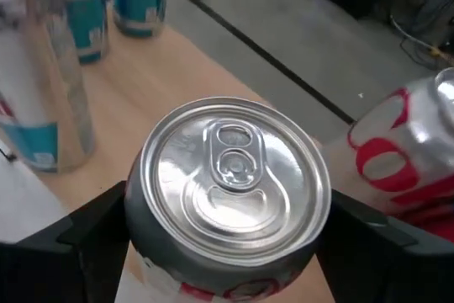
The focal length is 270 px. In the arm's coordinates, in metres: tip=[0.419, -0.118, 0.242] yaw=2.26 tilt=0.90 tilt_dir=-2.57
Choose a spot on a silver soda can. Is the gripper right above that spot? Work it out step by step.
Silver soda can: pixel (394, 160)
Where the gripper would land: (222, 198)
Gap right in the picture ≈ 0.099 m
Gap up in the picture ≈ 0.030 m
Picture right, in the arm's axes = (cos(yaw), sin(yaw)) = (cos(2.26), sin(2.26)) = (-0.636, 0.772)
Picture up, in the arm's axes = (-sin(yaw), cos(yaw)) = (-0.772, -0.636)
Move = gap right × picture right + gap up × picture up = 0.099 × (-0.636, 0.772) + 0.030 × (-0.772, -0.636) = (-0.086, 0.057) m
Target = tip + move = (0.419, -0.118) + (-0.086, 0.057) = (0.333, -0.061) m
Distance to move = √((-0.086)² + 0.057²) = 0.103 m
Lined up (within 0.02 m)? 0.103 ≥ 0.02, so no
